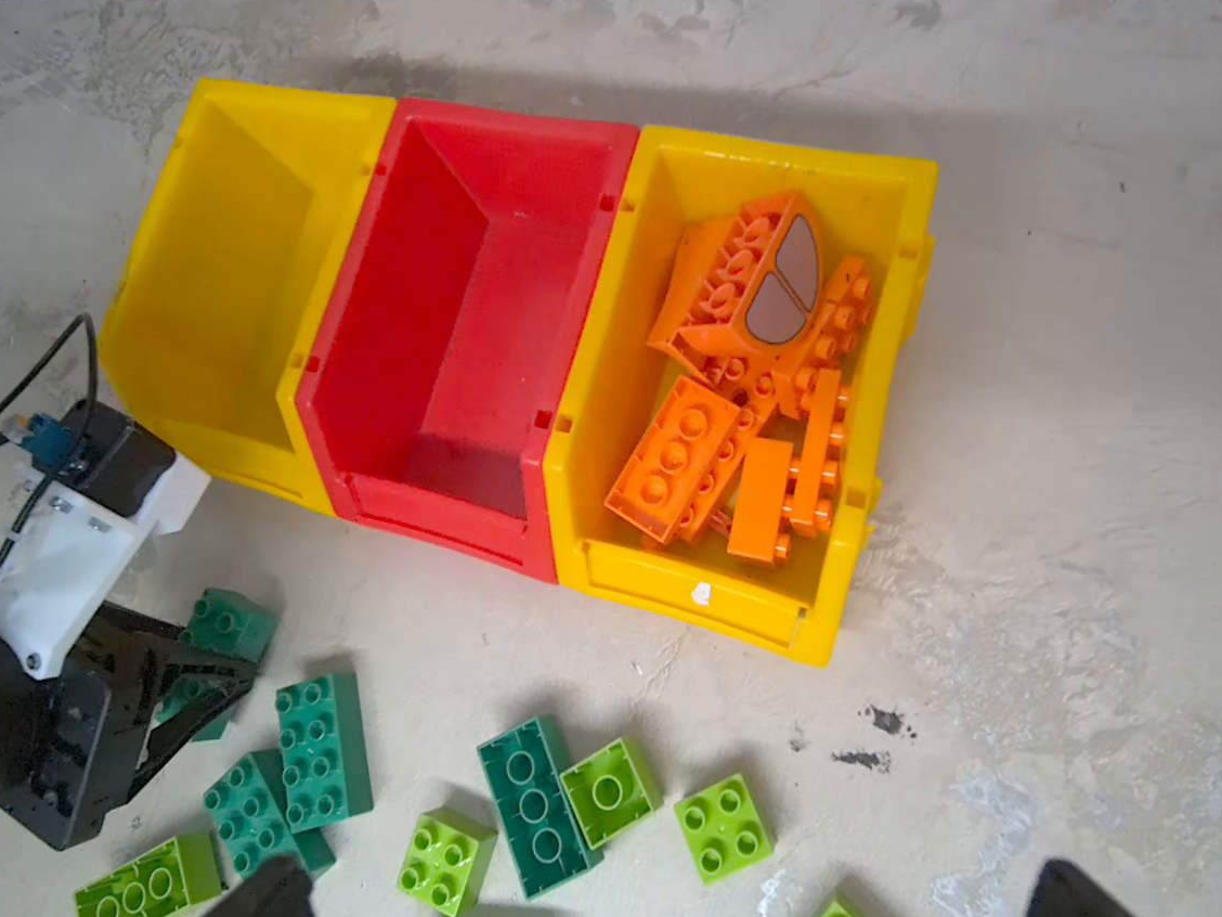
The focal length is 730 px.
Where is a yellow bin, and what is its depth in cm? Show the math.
Position in the image: (699, 177)
Endpoints: (585, 328), (884, 417)
Size in pixels = √((884 - 585)² + (417 - 328)²) = 312 px
True size ≈ 11.8 cm
Distance = focal length · true size / size in pixels = 730 · 11.8 / 312 = 27.6 cm
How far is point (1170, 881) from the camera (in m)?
0.28
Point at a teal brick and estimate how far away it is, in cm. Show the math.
Position in the image: (316, 706)
Endpoints: (283, 756), (364, 745)
Size in pixels = √((364 - 283)² + (756 - 745)²) = 82 px
True size ≈ 3.7 cm
Distance = focal length · true size / size in pixels = 730 · 3.7 / 82 = 32.9 cm
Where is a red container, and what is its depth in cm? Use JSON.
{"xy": [439, 362], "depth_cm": 38.9}
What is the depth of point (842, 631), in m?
0.32
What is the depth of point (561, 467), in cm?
28.0
